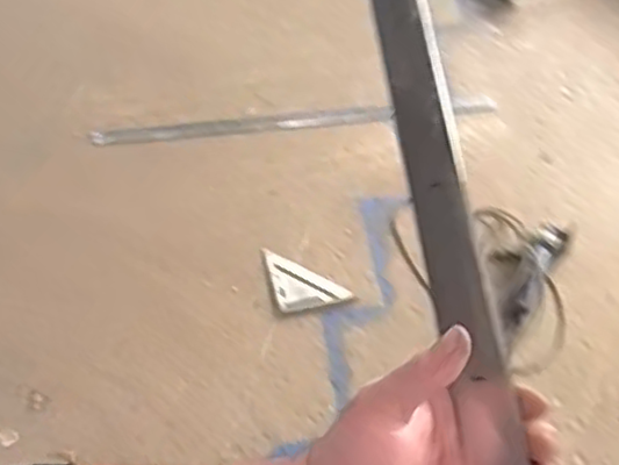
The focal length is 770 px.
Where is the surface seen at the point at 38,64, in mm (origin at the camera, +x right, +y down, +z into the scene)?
(-720, -447, 2037)

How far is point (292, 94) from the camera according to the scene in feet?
6.653

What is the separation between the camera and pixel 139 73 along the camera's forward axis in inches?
80.82

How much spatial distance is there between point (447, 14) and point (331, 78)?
0.356 meters

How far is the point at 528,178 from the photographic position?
1851mm

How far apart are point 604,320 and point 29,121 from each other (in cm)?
149.4

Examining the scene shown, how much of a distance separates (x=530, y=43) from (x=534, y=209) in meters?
0.514

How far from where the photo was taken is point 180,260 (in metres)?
1.727

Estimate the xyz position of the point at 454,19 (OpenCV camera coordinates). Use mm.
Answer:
(389, -572, 2083)

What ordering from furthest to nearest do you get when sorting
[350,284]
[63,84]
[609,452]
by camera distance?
[63,84]
[350,284]
[609,452]

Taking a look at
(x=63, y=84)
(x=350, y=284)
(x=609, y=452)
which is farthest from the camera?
(x=63, y=84)

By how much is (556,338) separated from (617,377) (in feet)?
0.495

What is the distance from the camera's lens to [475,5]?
211.4 centimetres

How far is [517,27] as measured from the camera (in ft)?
6.825

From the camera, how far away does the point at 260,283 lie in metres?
1.703

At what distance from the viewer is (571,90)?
78.45 inches

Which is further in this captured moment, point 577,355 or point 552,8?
point 552,8

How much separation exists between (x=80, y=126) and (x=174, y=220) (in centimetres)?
44.1

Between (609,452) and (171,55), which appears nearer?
(609,452)

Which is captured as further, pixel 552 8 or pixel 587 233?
pixel 552 8

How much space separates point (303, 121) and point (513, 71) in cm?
56.9

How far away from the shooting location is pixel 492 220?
5.791ft

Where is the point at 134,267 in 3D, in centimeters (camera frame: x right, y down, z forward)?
(-39.3, 7.9, 172.0)
